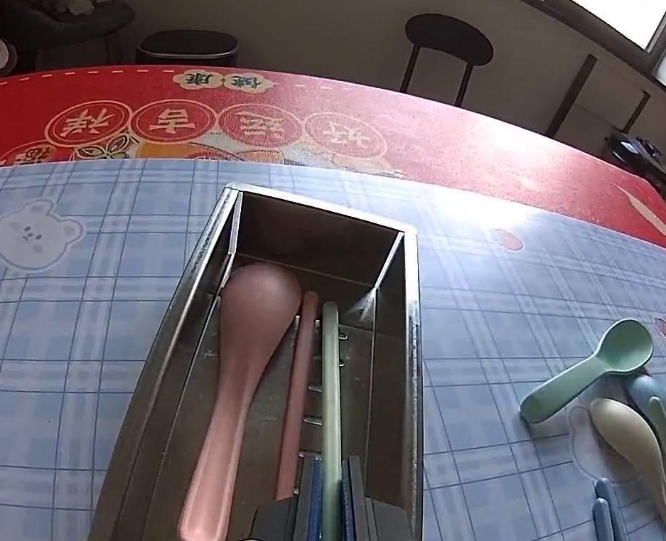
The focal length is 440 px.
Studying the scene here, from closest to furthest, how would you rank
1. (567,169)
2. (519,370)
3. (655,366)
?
(519,370)
(655,366)
(567,169)

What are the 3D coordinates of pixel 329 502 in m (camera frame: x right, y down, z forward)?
(-0.001, 0.064, 0.110)

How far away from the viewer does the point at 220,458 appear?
5.70 inches

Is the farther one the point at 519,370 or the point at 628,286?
the point at 628,286

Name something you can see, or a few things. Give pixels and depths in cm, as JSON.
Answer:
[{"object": "blue spoon", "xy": [647, 390], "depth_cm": 22.6}, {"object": "pink chopstick", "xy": [293, 408], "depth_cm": 17.1}, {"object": "green chopstick", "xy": [330, 393], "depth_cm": 15.3}, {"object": "green spoon", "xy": [587, 373], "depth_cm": 21.1}, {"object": "pink spoon", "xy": [233, 393], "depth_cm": 16.5}, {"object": "metal tray", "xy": [160, 393], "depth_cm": 13.2}]

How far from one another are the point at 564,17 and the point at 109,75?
1.315 meters

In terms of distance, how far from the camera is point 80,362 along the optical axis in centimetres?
16.5

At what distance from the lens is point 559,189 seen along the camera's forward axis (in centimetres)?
43.3

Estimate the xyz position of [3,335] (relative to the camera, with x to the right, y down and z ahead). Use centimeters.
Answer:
(-15.5, 2.2, 16.2)

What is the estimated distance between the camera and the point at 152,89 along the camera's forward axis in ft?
1.201

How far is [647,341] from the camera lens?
0.253 meters

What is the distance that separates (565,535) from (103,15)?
104.8cm

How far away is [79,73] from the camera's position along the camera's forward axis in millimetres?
377

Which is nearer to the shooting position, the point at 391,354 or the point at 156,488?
the point at 156,488

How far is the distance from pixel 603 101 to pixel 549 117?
9.80 inches

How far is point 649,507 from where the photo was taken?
17.9cm

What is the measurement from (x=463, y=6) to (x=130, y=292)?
123.3 cm

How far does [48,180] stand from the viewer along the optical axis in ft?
0.802
